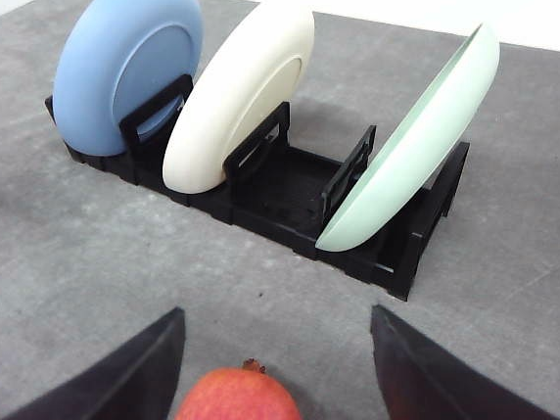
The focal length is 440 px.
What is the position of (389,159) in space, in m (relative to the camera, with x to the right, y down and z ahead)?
(0.062, -0.029, 0.253)

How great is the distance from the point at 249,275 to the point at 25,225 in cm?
23.9

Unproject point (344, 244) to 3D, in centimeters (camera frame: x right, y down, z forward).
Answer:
(4.4, 2.4, 30.5)

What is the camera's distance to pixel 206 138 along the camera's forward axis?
0.34 meters

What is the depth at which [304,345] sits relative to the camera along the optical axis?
1.106 ft

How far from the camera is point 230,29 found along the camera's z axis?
72.9cm

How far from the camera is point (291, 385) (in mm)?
316

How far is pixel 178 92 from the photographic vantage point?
486mm

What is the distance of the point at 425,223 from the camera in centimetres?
31.4

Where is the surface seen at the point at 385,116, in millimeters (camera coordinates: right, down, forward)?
(127, -114, 538)

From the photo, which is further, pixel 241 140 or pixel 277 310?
pixel 241 140

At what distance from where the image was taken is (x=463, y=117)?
0.26 meters

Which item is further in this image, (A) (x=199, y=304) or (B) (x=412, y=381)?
(A) (x=199, y=304)

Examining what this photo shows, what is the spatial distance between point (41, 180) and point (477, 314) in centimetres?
45.8

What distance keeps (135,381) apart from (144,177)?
0.40m

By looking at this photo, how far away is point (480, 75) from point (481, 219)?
0.19 meters

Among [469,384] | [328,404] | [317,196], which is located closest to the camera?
[469,384]

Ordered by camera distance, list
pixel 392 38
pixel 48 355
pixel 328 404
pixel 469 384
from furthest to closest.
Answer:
pixel 392 38 → pixel 48 355 → pixel 328 404 → pixel 469 384

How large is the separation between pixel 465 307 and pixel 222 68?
0.26 m

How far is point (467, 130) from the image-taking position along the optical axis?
0.51 m

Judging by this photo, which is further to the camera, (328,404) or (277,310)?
(277,310)

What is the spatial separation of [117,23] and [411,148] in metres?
0.26

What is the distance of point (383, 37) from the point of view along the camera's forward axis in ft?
2.22
